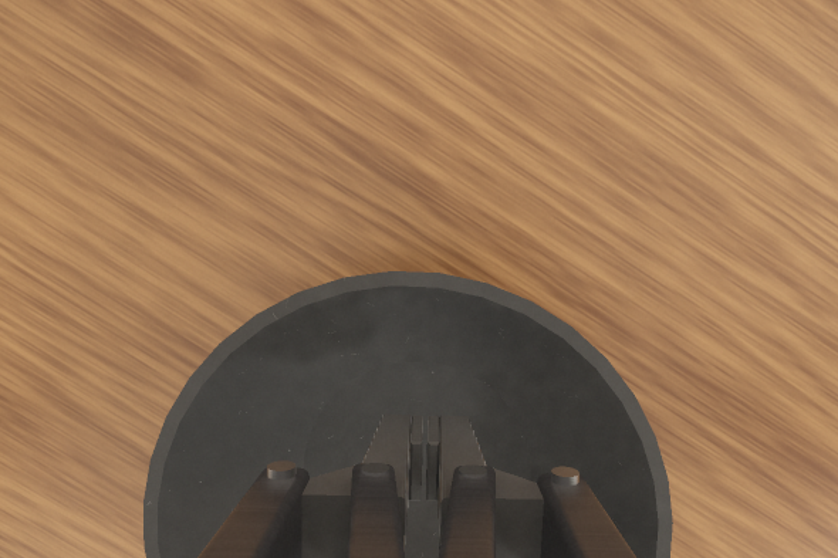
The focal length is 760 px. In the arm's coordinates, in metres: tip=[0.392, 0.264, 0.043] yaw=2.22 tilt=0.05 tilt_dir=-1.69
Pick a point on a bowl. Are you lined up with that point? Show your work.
Bowl: at (414, 362)
Spot straight below the gripper: (430, 402)
Offset right in the image: about -0.004 m
Offset up in the image: about 0.011 m
Image right, in the arm's axes = (cos(yaw), sin(yaw)) = (cos(2.22), sin(2.22)) = (-0.605, 0.797)
Image up, in the arm's axes = (-sin(yaw), cos(yaw)) = (-0.797, -0.605)
Move = offset right * image right + offset up * image up = -0.004 * (-0.605, 0.797) + 0.011 * (-0.797, -0.605) = (-0.006, -0.010) m
New position = tip + move = (0.392, 0.264) + (-0.006, -0.010) = (0.386, 0.254) m
Length of the move = sqrt((-0.006)^2 + (-0.010)^2) = 0.012 m
Lined up (within 0.02 m)? 0.012 < 0.02, so yes
